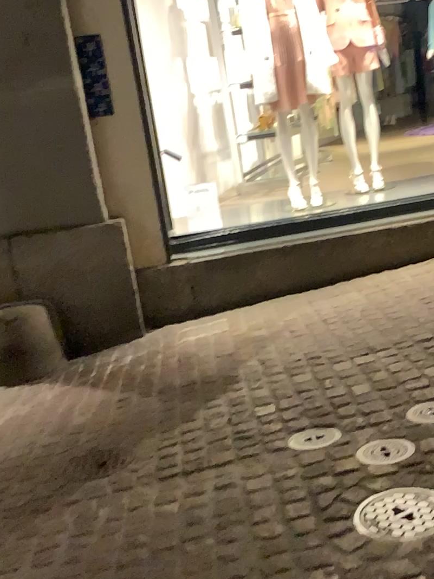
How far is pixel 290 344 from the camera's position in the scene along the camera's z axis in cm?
437

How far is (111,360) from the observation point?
15.7 ft

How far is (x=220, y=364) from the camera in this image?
4.30 meters

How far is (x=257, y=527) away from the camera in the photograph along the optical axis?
270 cm

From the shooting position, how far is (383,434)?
3174mm

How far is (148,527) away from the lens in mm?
2882

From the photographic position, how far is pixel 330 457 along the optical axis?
121 inches
